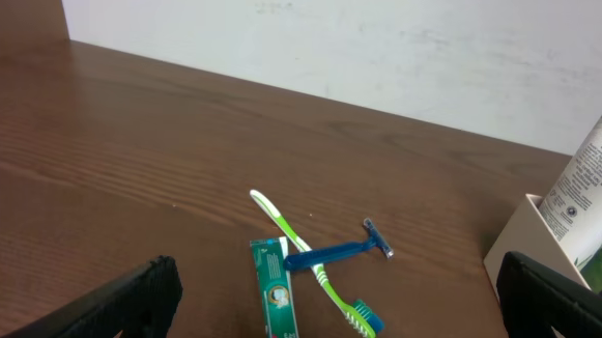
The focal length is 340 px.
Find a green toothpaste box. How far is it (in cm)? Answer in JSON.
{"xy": [269, 249], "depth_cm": 29.3}
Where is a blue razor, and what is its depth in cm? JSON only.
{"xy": [302, 260], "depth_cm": 28.5}
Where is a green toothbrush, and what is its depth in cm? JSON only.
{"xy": [352, 311], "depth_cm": 25.9}
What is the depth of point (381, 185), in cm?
42.6
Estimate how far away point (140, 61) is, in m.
0.608
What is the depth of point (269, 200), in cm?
36.2
